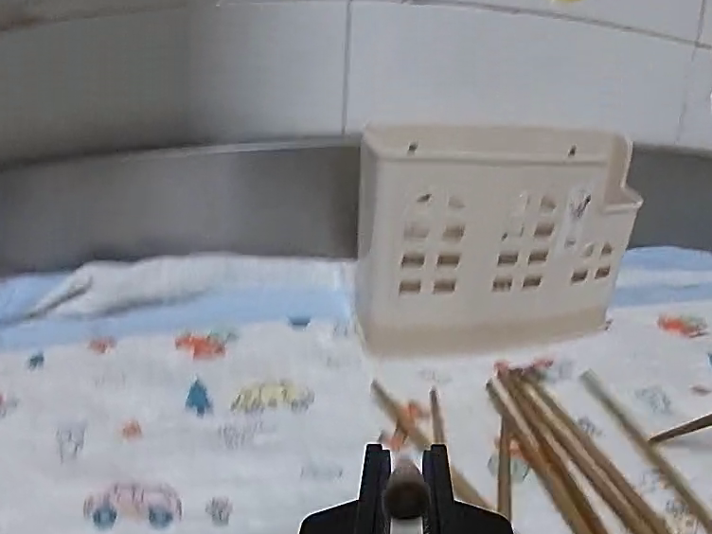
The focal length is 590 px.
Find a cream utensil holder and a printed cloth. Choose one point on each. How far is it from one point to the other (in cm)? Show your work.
Cream utensil holder: pixel (488, 252), depth ≈ 36.1 cm
Printed cloth: pixel (71, 441), depth ≈ 29.4 cm
Offset in the image plane ≈ 27.0 cm
Depth offset = 36.1 − 29.4 = 6.7 cm
Total distance = √(offset in the image plane² + depth offset²) = √(27.0² + 6.7²) = 27.8 cm
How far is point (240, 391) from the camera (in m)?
0.347
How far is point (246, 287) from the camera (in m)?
0.424
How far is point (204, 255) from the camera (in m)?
0.421
